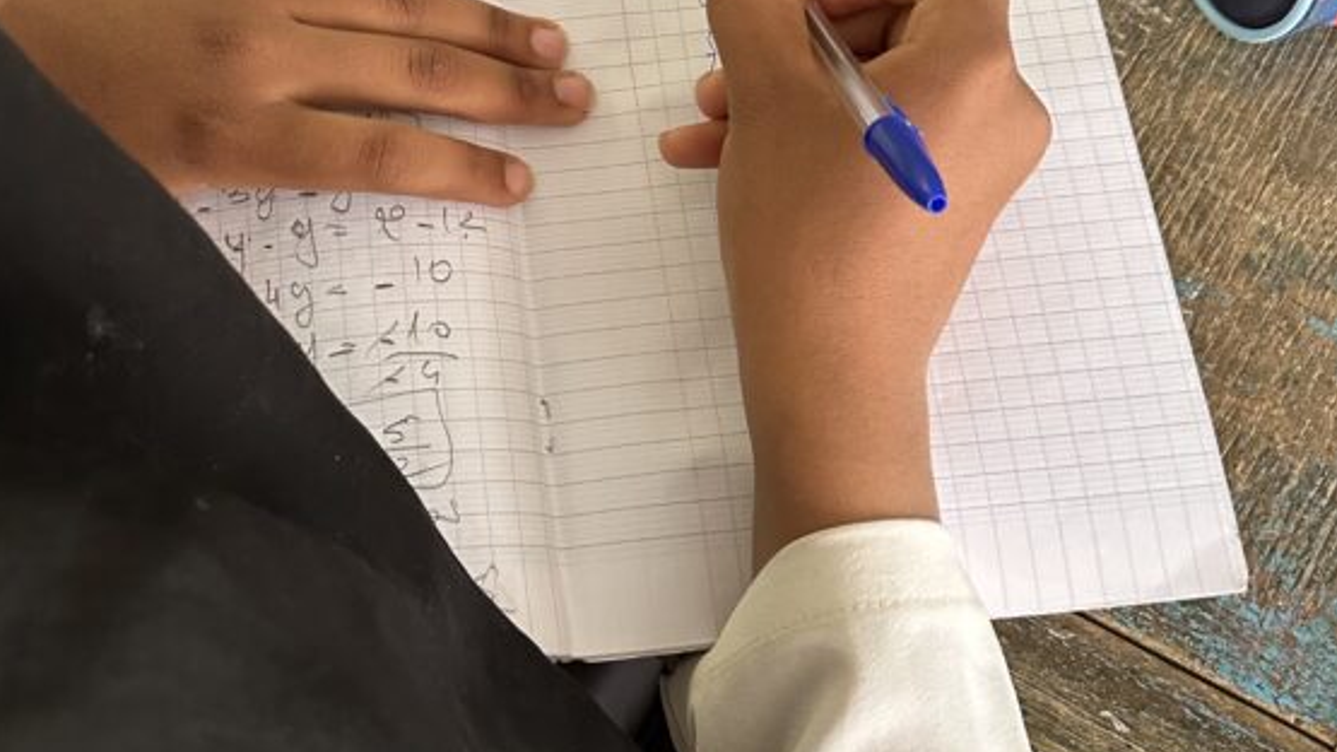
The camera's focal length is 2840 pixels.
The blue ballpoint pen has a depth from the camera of 29 in.
